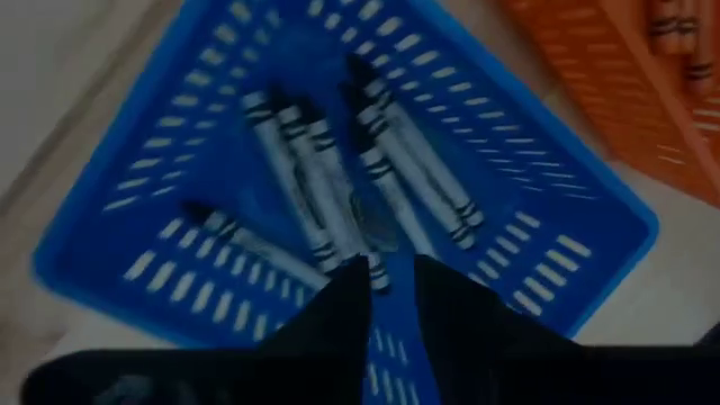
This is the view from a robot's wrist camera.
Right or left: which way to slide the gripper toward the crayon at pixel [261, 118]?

Left.

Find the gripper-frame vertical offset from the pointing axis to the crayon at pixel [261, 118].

Up: 3.9 centimetres.

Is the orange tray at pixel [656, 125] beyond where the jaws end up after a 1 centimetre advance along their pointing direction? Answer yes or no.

Yes.

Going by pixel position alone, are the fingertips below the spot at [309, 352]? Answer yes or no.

No.

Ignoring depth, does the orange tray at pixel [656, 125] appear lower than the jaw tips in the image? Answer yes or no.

No.

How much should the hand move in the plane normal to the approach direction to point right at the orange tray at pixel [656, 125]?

Right: 9.2 centimetres; up: 3.9 centimetres.

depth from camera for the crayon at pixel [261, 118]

13.9 centimetres.

